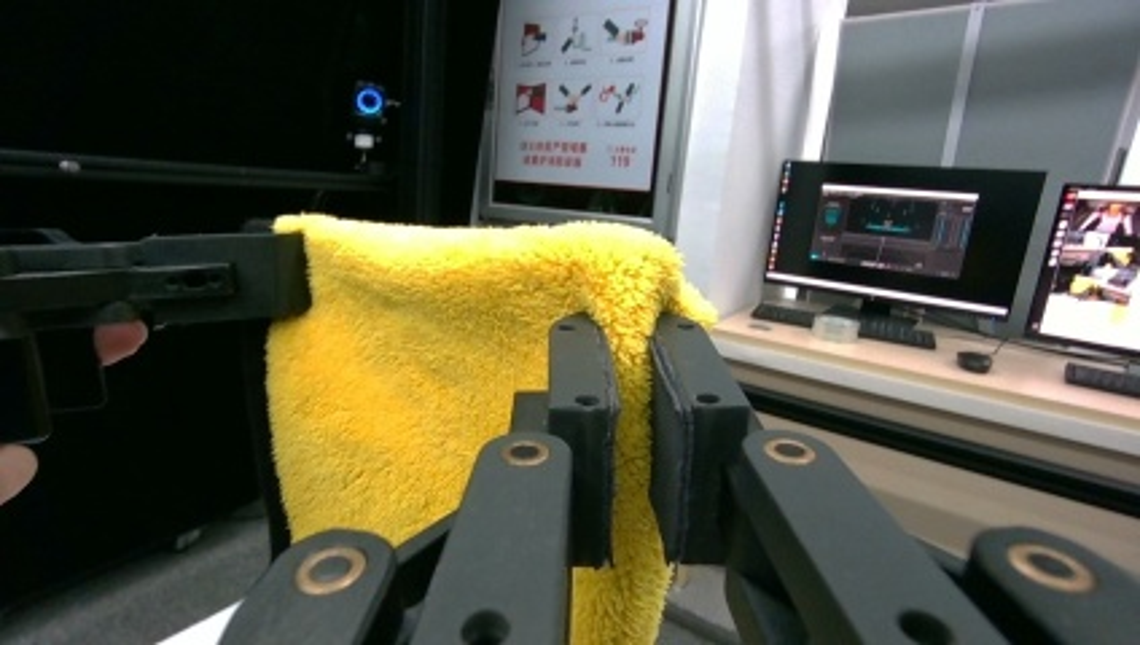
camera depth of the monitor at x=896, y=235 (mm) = 1536
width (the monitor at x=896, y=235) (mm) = 357
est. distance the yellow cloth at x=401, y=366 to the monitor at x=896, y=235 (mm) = 1673
